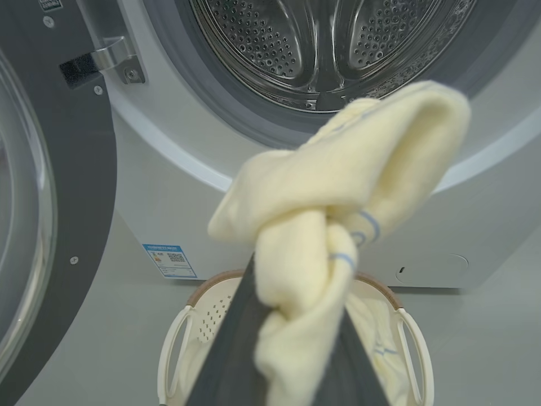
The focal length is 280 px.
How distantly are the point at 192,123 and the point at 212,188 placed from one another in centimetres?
7.8

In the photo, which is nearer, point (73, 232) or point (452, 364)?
point (73, 232)

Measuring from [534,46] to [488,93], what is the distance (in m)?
0.047

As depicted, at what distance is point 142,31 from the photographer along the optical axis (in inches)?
8.97

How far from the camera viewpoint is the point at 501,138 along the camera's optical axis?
260 millimetres

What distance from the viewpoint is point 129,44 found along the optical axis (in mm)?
235

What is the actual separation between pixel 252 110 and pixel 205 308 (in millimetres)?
269

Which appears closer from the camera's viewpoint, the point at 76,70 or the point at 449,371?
the point at 76,70

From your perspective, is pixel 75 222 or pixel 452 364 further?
pixel 452 364

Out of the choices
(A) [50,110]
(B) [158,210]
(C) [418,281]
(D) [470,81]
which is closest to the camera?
(A) [50,110]

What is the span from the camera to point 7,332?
13.6 centimetres

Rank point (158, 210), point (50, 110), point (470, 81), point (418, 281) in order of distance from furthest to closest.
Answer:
point (418, 281)
point (158, 210)
point (470, 81)
point (50, 110)

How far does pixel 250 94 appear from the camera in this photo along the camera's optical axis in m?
0.287

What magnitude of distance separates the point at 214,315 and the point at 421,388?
0.276 m

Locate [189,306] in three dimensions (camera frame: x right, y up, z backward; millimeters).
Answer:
(-102, -131, -356)

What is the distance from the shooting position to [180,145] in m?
0.310

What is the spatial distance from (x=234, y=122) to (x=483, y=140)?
257mm

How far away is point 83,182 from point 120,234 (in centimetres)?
46.7

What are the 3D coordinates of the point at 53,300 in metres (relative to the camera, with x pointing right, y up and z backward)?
(-0.175, -0.079, -0.228)

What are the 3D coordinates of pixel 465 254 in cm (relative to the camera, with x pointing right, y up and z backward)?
(28.3, -7.5, -38.5)

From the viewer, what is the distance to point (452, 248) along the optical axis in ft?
1.239

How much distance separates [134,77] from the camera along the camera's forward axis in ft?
0.839

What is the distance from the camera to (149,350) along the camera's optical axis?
45.8cm
